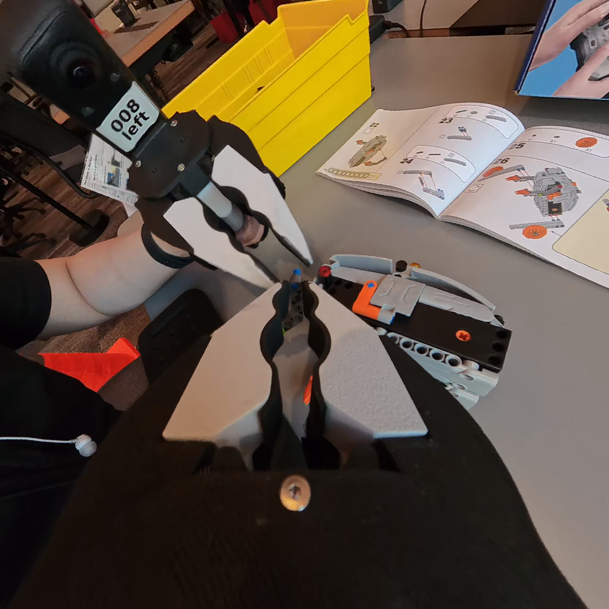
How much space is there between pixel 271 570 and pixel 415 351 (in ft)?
0.417

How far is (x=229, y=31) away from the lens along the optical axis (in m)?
3.356

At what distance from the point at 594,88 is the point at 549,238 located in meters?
0.137

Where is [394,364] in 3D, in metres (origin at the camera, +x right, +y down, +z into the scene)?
(0.028, 0.019, 0.084)

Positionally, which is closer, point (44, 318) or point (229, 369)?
point (229, 369)

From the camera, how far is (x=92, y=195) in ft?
5.919

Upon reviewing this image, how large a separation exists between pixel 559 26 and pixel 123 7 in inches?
93.42

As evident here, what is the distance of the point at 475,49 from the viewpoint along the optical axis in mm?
353

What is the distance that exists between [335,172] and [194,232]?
233mm

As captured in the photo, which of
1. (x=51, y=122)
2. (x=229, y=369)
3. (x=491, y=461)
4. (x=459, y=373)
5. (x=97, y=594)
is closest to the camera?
(x=97, y=594)

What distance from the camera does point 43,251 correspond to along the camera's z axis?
2.628 meters

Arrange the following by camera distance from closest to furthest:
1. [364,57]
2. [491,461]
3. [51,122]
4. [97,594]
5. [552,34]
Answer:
[97,594]
[491,461]
[552,34]
[364,57]
[51,122]

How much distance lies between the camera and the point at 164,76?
13.398 feet

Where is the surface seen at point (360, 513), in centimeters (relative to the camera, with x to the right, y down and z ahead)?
(1.0, 3.7, 4.7)

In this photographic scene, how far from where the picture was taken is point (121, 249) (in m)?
0.329

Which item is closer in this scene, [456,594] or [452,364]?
[456,594]

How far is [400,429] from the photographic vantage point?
0.065 meters

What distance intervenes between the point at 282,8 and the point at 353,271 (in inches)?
19.92

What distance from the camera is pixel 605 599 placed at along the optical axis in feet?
0.407

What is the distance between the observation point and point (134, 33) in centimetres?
128.8

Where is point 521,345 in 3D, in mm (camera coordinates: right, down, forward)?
(148, 28, 183)

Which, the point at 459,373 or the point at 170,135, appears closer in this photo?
the point at 459,373

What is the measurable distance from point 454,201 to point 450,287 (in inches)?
5.36
